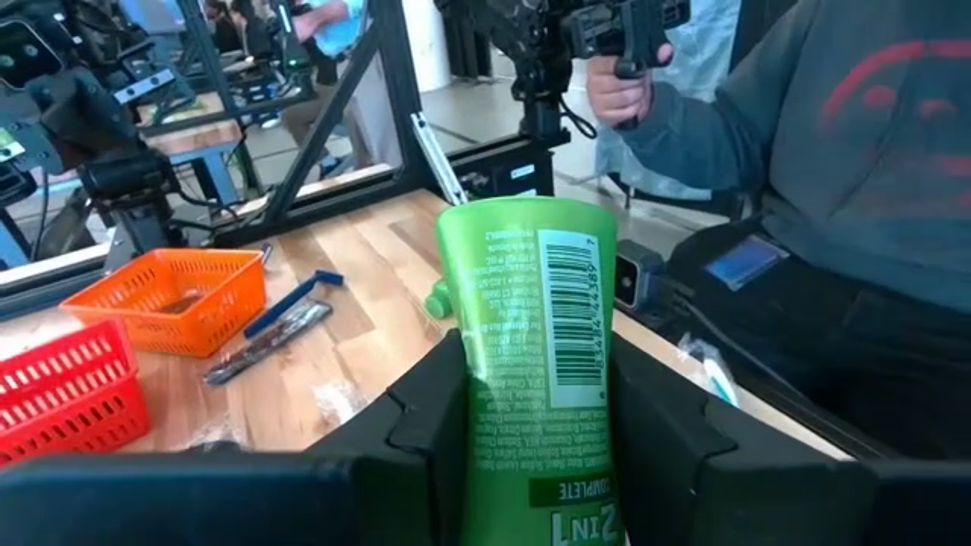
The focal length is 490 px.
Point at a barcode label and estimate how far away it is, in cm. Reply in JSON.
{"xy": [568, 249], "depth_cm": 9.1}
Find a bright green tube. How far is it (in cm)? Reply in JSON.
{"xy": [527, 247], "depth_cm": 9.0}
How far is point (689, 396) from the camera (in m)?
0.075
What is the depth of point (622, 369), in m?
0.086
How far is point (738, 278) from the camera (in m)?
0.842
